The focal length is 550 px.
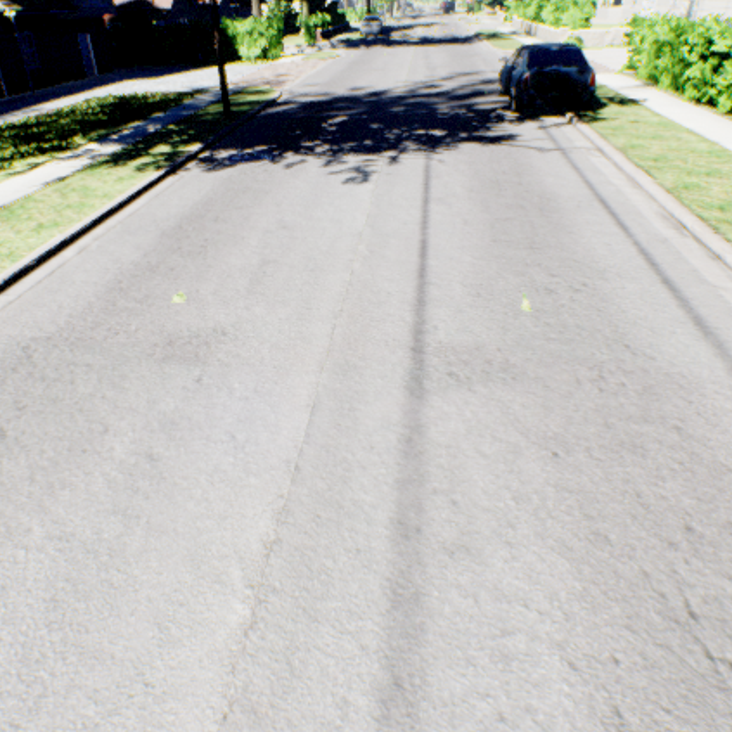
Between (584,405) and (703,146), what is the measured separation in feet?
30.0

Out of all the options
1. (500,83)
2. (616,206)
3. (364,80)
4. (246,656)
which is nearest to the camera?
(246,656)

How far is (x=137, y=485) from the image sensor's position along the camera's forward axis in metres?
3.97

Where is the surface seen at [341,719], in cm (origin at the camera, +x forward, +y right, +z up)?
(285, -14, -164)

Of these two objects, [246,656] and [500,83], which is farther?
[500,83]

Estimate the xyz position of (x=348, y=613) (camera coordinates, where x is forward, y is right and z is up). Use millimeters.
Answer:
(3264, -120, -1339)

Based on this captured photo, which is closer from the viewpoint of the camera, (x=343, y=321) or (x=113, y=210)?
(x=343, y=321)

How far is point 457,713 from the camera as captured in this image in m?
2.89

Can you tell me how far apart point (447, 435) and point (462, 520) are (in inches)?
31.4

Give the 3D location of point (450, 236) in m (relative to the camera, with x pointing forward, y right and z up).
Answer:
(7.77, 1.16, 1.86)

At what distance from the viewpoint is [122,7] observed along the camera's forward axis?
33068 millimetres

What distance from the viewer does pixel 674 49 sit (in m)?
16.2

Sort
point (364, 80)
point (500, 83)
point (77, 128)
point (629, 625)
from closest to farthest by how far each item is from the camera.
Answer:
point (629, 625), point (77, 128), point (500, 83), point (364, 80)

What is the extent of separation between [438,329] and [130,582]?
3595 mm

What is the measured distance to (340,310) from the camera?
605cm

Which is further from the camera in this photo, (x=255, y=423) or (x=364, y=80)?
(x=364, y=80)

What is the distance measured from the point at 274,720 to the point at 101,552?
1.50 meters

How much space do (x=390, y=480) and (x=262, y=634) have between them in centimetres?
133

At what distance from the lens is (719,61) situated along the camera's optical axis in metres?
13.6

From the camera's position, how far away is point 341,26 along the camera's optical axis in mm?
52247

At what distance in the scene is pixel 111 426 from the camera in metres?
4.48

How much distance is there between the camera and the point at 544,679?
9.96 feet

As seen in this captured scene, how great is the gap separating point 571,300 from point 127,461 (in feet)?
15.6
